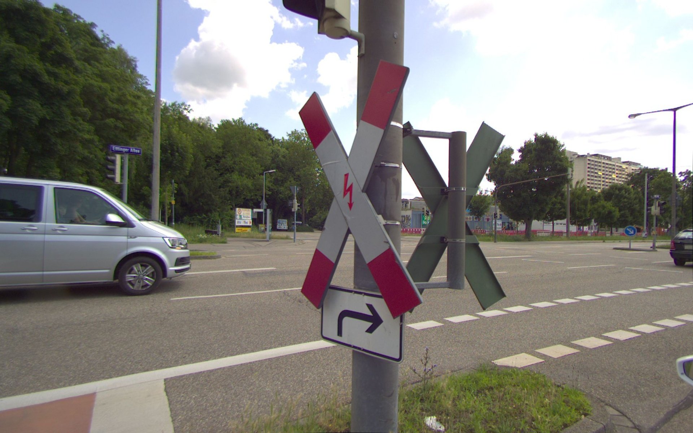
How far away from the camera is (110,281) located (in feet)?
24.0

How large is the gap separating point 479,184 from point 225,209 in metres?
41.6

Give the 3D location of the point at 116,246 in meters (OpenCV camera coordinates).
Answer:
(-4.17, 0.47, 6.38)

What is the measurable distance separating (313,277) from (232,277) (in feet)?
6.08

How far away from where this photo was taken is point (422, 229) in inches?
92.2

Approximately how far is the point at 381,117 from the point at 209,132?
2112 inches

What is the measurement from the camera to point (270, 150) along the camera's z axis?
61021 mm

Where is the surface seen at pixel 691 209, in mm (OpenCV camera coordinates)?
(64395, -1666, 66956)

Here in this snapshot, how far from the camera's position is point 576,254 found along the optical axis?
52.5 ft

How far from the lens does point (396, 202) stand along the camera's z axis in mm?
2003

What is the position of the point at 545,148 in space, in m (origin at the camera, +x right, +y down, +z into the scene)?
(21.83, -7.57, 39.40)

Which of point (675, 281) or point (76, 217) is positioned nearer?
point (76, 217)

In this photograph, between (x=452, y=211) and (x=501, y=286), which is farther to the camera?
(x=501, y=286)

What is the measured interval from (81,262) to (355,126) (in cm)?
622

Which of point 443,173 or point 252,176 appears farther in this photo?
point 252,176

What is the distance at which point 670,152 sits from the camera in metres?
26.4

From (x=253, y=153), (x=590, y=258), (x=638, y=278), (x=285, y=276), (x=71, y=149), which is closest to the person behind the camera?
(x=285, y=276)

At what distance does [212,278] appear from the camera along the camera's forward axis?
7.93 meters

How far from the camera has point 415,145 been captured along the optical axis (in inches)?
93.4

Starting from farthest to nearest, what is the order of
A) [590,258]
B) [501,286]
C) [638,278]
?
1. [590,258]
2. [638,278]
3. [501,286]

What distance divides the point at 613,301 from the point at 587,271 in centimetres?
423

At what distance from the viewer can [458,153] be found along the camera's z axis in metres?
2.18

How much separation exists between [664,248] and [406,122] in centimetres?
1596
